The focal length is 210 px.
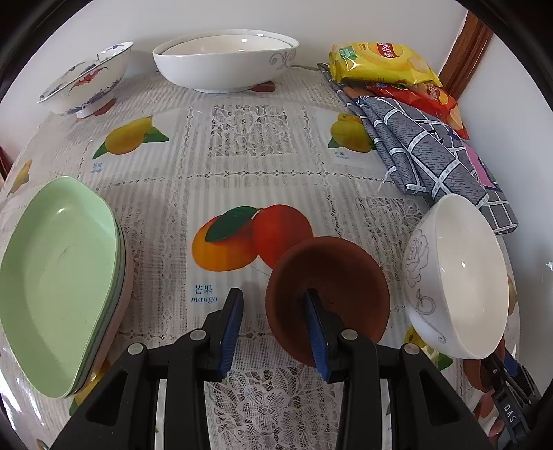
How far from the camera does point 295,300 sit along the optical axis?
0.116 m

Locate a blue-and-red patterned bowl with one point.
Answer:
[86, 80]

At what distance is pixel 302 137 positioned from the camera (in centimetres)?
19.2

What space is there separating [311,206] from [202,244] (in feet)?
0.278

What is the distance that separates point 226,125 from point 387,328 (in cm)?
22.7

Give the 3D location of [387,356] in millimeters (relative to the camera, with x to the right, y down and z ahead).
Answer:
(46, 46, 67)

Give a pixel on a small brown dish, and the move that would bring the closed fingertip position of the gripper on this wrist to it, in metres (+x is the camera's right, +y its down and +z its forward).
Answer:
(327, 298), offset (0.034, 0.000, -0.006)

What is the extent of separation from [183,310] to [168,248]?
43 millimetres

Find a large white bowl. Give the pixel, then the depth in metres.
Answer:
(225, 62), 0.154 metres

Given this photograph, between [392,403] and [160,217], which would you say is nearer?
[392,403]

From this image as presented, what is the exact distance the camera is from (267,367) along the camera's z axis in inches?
4.39

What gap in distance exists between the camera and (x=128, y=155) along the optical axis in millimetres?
159

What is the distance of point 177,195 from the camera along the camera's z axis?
14.9cm

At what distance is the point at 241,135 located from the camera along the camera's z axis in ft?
0.600

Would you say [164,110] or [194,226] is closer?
[194,226]

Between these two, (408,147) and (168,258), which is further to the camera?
(408,147)

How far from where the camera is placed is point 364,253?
115 millimetres

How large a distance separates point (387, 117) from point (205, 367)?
0.822 feet

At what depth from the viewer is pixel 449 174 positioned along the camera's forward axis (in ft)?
0.428

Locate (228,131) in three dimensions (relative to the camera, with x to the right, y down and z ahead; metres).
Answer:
(-0.043, -0.106, 0.183)

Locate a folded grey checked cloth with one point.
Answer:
(428,152)
